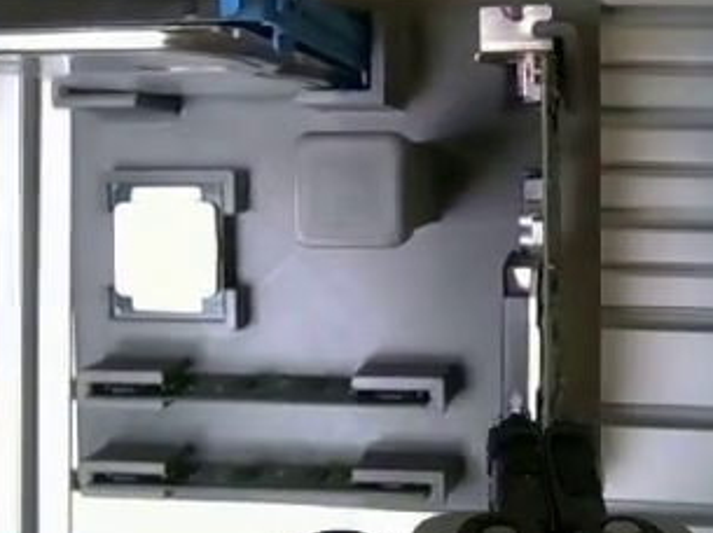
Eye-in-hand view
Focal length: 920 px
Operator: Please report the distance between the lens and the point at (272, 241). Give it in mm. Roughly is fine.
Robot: 377
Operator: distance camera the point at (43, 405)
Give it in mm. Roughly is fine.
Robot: 417
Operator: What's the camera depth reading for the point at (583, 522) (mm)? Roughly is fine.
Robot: 119
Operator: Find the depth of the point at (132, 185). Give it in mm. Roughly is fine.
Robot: 378
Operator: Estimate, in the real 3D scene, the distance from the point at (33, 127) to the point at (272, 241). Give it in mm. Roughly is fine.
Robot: 118
